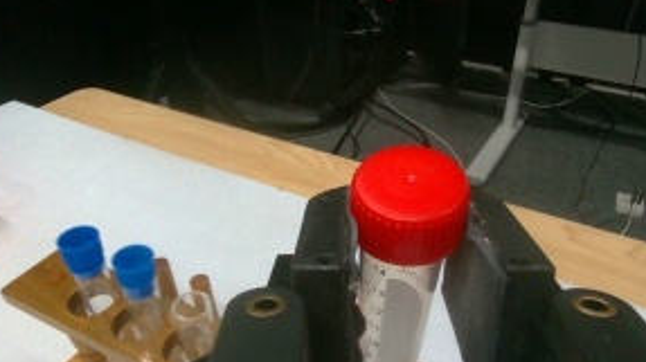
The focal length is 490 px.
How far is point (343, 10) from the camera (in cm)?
163.3
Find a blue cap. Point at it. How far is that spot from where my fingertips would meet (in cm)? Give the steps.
Where the fingertips would meet: at (391, 232), depth ≈ 11.2 cm
Blue cap: at (79, 241), depth ≈ 20.5 cm
Ahead = object depth − fingertip depth = 20.5 − 11.2 = 9.3 cm
Right of the fingertips ≈ -12.4 cm
Down from the fingertips ≈ 0.9 cm
Total distance = √(ahead² + right² + down²) = √(9.3² + (-12.4)² + 0.9²) = 15.5 cm
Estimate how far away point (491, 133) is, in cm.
174.4
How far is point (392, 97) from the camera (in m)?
1.982
